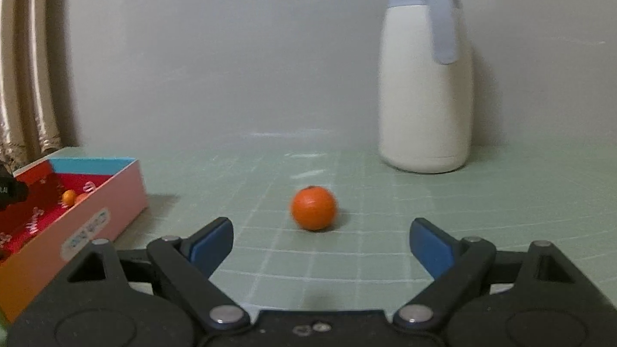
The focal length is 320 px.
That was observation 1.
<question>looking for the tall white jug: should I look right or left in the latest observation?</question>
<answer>right</answer>
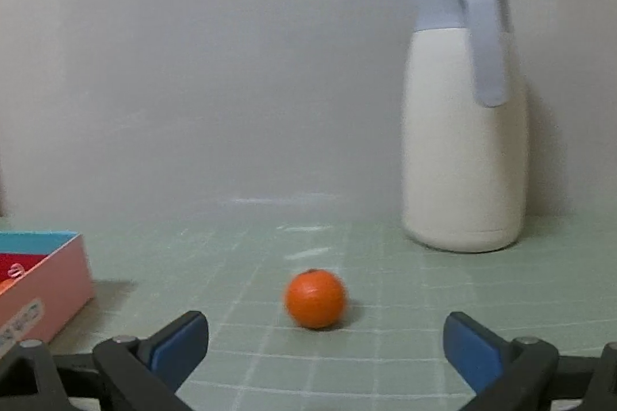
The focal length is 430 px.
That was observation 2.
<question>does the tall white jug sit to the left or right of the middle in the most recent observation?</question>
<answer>right</answer>
